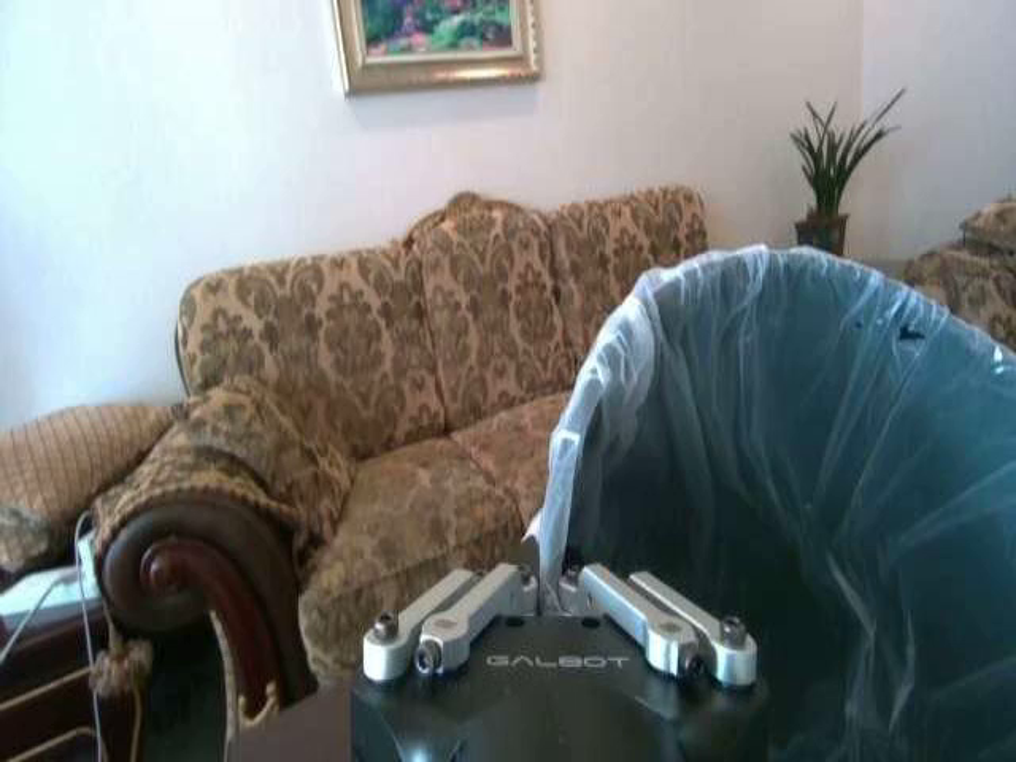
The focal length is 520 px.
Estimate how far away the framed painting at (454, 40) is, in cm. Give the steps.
Actual size ~ 80.7 cm
Edges: (339, 47), (536, 36)
Apparent size = sqrt((536 - 339)**2 + (47 - 36)**2) = 197 px
Depth = focal length * actual size / apparent size = 520 * 80.7 / 197 = 213.0 cm
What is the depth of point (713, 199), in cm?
270.7
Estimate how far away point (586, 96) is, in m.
2.335
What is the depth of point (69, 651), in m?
1.035
